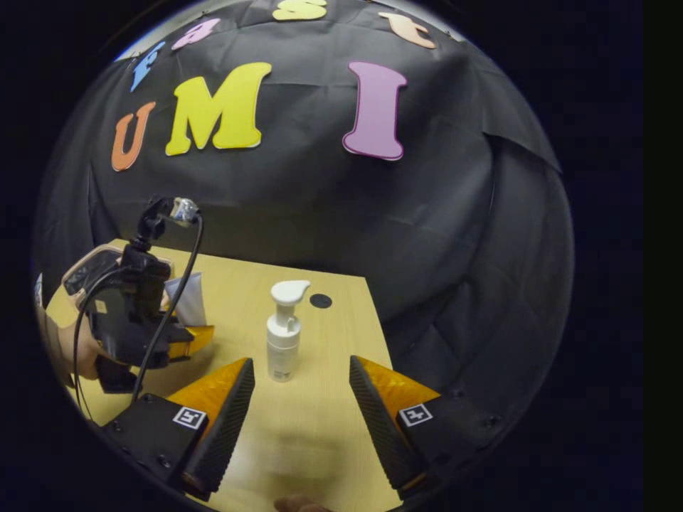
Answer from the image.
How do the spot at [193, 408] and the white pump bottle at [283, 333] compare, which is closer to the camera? spot at [193, 408]
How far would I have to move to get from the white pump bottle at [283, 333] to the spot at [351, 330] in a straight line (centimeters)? 26.7
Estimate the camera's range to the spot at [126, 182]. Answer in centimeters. 55.2
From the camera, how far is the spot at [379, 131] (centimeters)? 55.2
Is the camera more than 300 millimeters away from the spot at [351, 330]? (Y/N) Y.
